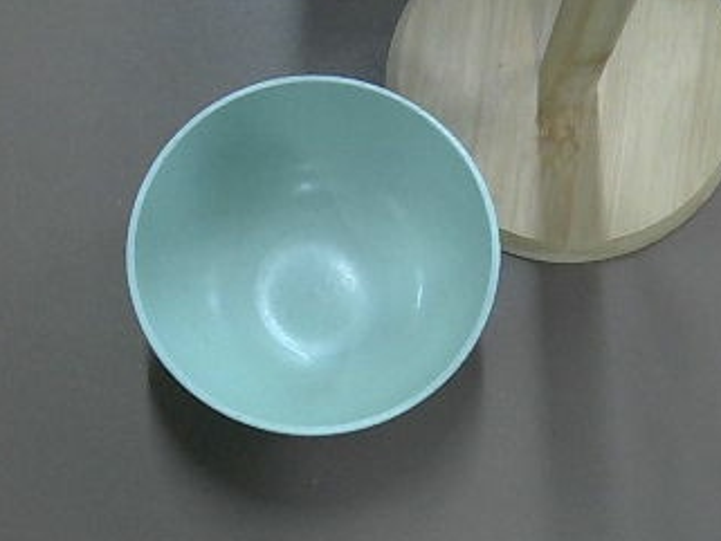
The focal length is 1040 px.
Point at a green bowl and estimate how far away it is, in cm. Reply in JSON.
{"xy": [315, 254], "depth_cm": 42.2}
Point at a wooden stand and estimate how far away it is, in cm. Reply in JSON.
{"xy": [576, 52], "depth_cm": 38.4}
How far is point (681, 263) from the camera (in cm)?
43.2
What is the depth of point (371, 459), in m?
0.422
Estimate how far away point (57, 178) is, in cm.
43.9
